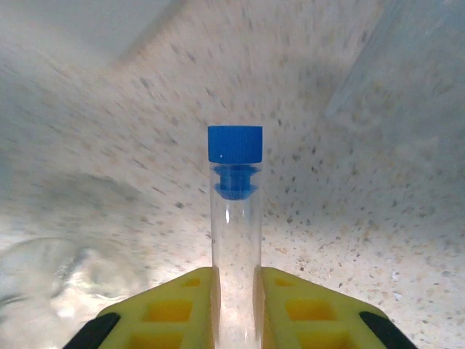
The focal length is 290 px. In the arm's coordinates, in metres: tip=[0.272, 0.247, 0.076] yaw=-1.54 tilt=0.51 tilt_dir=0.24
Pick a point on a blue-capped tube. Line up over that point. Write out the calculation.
Blue-capped tube: pixel (235, 145)
Where the gripper would land: (237, 283)
Error right in the image ≈ 0.002 m
Error up in the image ≈ 0.042 m
Image right, in the arm's axes = (cos(yaw), sin(yaw)) = (cos(-1.54), sin(-1.54)) = (0.031, -1.000)
Image up, in the arm's axes = (-sin(yaw), cos(yaw)) = (1.000, 0.031)
Move = error right × image right + error up × image up = 0.002 × (0.031, -1.000) + 0.042 × (1.000, 0.031) = (0.042, -0.001) m
Target = tip + move = (0.272, 0.247) + (0.042, -0.001) = (0.314, 0.246) m
Distance to move = √(0.042² + (-0.001)²) = 0.042 m
Lined up to begin with (within 0.02 m)? 0.042 ≥ 0.02, so no
